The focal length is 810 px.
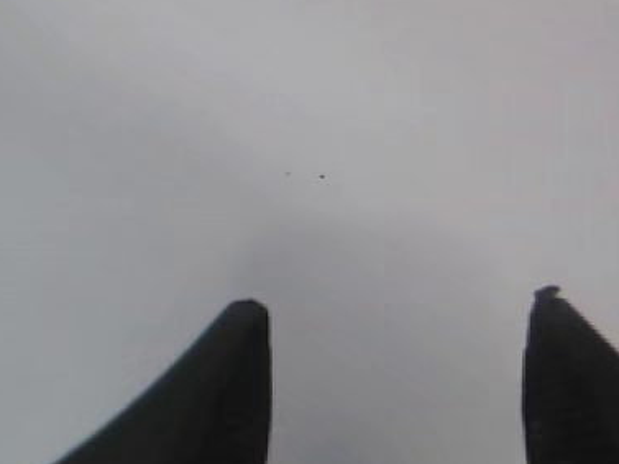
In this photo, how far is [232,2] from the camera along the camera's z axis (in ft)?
0.93

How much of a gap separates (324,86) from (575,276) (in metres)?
0.13

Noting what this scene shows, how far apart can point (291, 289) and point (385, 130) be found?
68mm

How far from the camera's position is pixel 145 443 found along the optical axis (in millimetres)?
85

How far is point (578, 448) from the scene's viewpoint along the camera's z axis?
0.09 m

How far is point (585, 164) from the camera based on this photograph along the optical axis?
0.31 meters

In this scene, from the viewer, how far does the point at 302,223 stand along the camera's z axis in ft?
0.98

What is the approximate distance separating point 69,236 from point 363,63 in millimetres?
120

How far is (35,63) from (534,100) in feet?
0.59

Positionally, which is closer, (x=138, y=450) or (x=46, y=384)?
(x=138, y=450)

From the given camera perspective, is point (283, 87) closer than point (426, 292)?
Yes

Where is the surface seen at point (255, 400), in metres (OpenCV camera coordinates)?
(-0.007, 0.022, 0.110)

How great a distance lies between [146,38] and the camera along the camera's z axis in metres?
0.28

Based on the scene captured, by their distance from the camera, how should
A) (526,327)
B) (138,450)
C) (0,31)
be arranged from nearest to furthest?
(138,450)
(0,31)
(526,327)

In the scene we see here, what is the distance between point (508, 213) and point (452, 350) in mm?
57

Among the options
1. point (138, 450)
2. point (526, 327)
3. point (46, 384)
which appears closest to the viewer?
point (138, 450)

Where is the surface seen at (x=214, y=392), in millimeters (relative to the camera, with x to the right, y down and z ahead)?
(-10, 18, 94)

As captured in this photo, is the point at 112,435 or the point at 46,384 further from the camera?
the point at 46,384

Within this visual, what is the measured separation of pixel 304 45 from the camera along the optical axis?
28.8 centimetres

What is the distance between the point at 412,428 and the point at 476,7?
0.16m

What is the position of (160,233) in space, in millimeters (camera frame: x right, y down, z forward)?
(-52, 0, 294)

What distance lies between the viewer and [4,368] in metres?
0.29

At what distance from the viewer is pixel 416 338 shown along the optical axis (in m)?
0.32
